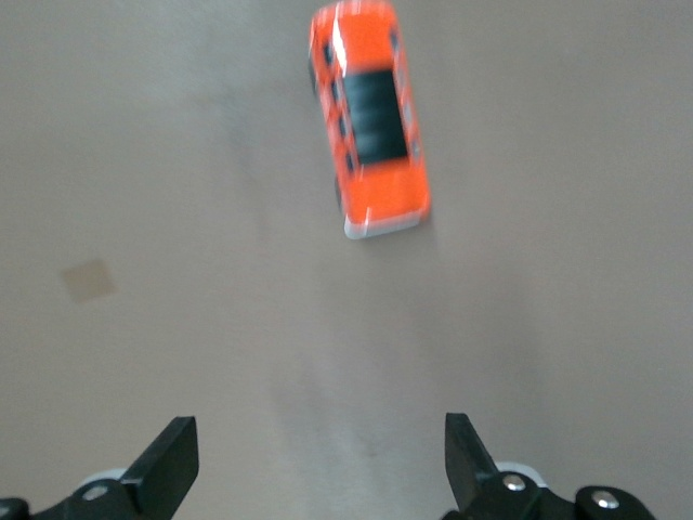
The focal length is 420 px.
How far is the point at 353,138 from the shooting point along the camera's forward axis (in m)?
0.218

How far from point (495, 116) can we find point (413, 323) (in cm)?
14.4

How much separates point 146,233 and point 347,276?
0.132 metres

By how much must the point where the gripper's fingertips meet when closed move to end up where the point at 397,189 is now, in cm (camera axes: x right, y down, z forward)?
(3.6, -10.3, 6.1)

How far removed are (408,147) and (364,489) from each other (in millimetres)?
233

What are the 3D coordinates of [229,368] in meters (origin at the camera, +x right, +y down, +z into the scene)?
(-0.081, 0.070, 0.281)

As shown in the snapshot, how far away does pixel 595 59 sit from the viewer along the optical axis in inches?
10.48

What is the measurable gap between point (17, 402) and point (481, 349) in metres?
0.313

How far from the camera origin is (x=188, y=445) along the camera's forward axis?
144 millimetres

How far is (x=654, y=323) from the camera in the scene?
0.289 m

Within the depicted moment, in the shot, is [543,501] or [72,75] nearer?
[543,501]

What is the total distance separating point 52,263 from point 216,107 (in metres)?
0.145

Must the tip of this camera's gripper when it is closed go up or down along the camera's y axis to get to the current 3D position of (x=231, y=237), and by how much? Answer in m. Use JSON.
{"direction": "up", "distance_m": 0.080}

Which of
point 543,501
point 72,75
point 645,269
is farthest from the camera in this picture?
point 645,269

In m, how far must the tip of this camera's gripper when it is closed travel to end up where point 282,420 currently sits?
0.135

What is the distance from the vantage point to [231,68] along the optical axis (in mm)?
258

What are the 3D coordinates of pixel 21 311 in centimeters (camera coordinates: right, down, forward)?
(-21.4, 3.0, 27.0)

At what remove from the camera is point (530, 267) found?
0.921ft

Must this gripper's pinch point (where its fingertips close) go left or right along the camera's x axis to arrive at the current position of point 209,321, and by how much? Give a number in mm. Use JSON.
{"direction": "left", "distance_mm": 82}

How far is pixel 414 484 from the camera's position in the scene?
29.6cm

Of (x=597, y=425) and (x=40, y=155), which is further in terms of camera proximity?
(x=597, y=425)

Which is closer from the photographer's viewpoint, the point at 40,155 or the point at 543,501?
the point at 543,501

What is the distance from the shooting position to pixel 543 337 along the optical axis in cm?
28.7

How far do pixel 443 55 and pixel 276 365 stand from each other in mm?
227

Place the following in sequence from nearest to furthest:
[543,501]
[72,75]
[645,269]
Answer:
1. [543,501]
2. [72,75]
3. [645,269]

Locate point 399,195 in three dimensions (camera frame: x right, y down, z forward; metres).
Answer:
(0.026, -0.037, 0.226)

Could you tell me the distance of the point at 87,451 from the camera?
0.931 ft
